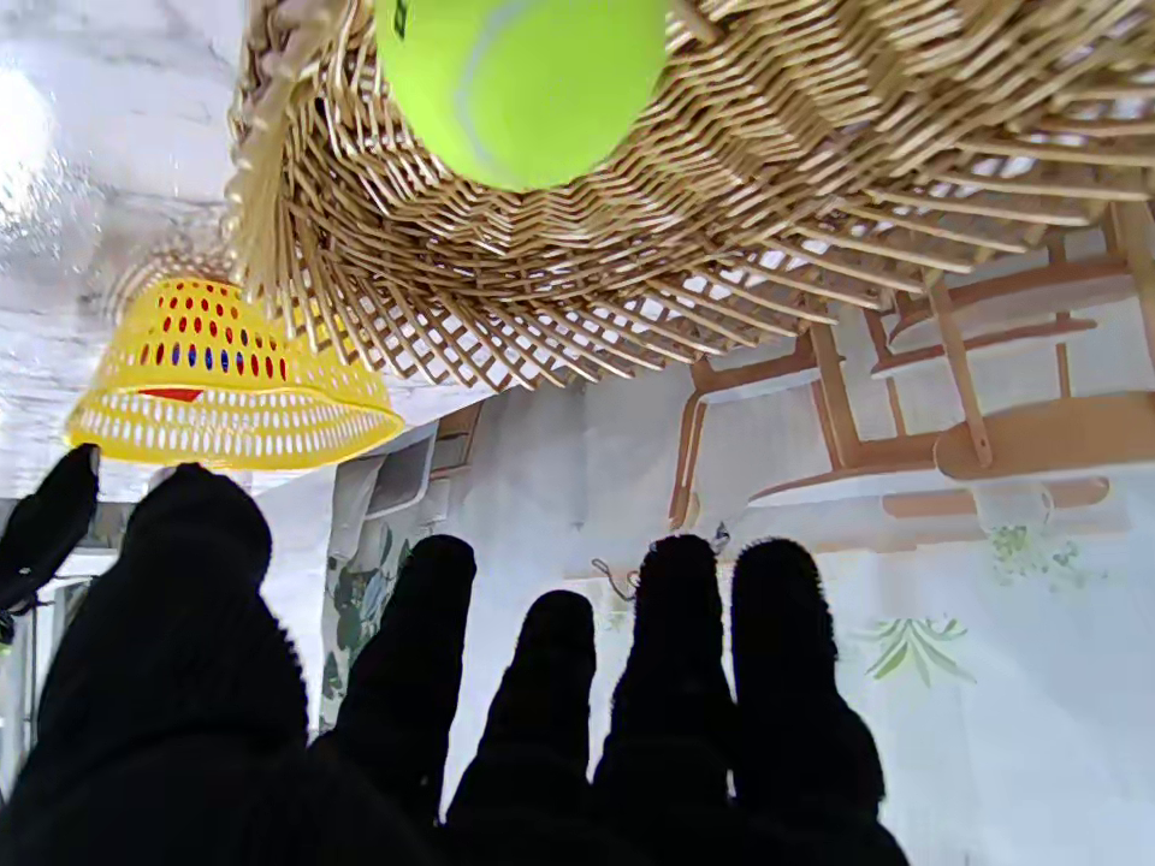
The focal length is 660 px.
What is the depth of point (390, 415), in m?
0.36
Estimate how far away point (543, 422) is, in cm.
86.3
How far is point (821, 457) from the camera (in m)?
0.60
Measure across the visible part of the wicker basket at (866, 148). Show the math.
Actual span ≈ 25.9 cm
Edge pixels: (229, 193), (1149, 193)
Apparent span = 1149 − 229 = 920 px
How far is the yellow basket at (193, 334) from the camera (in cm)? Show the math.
Actual span ≈ 13.4 cm
Edge pixels: (101, 364), (383, 388)
Apparent span = √((383 − 101)² + (388 − 364)²) = 283 px
Depth = focal length × actual span / apparent span = 660 × 13.4 / 283 = 31.3 cm
